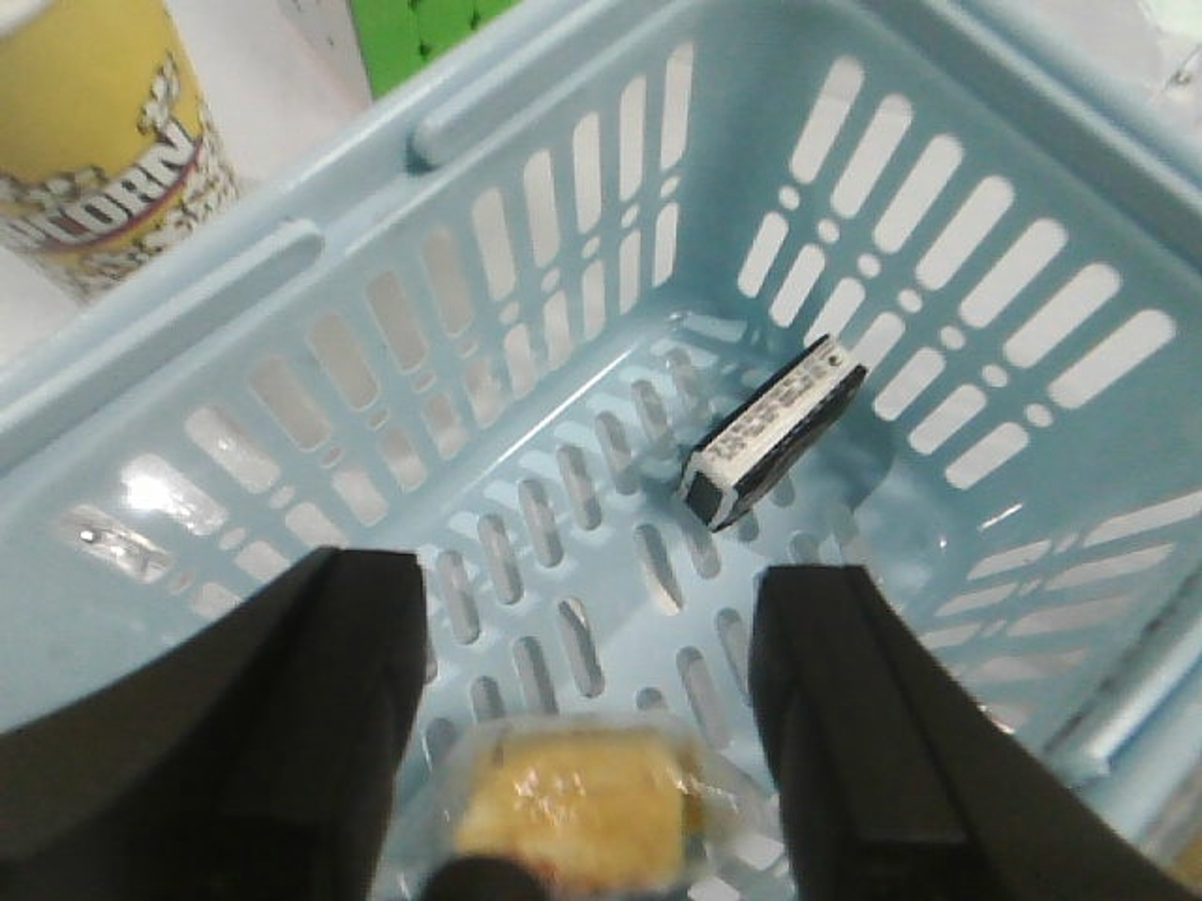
Which side of centre, left or right, is the only one the popcorn cup is absent from?
A: right B: left
A
If the image is cropped to the columns between its right edge and the tissue pack's center, is the popcorn cup's center inside the crop?
A: yes B: no
B
Which has less clearance from the photo's top edge, the popcorn cup or the tissue pack?
A: the popcorn cup B: the tissue pack
A
